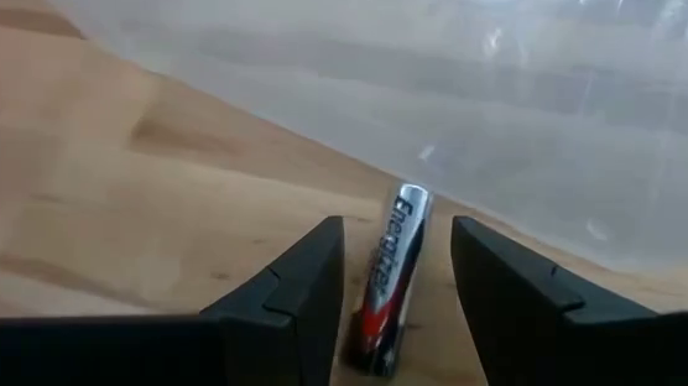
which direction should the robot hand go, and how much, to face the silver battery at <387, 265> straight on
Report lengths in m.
Left 0.005 m, then down 0.007 m.

